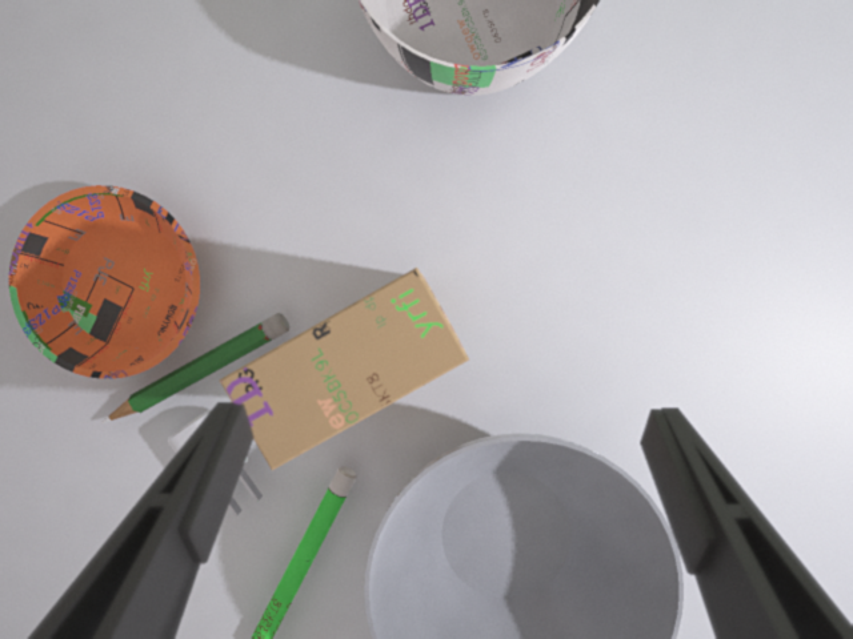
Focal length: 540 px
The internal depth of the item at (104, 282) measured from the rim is 1.6 centimeters.
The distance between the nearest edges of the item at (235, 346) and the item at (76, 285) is 1.0 centimeters.
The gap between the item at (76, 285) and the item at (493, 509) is 12.2 centimeters.
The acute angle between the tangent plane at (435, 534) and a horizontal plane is 44 degrees.
